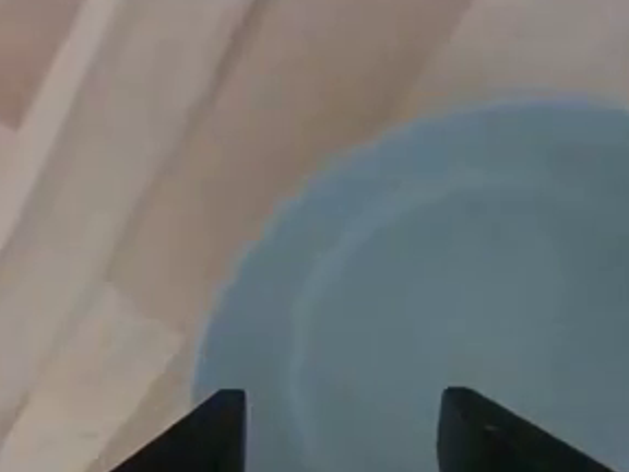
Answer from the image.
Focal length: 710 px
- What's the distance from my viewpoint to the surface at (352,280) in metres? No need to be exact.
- I'd estimate 0.22 m.
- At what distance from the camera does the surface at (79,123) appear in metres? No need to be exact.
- The depth is 0.22 m.
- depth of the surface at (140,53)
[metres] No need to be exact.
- About 0.22 m from the camera.
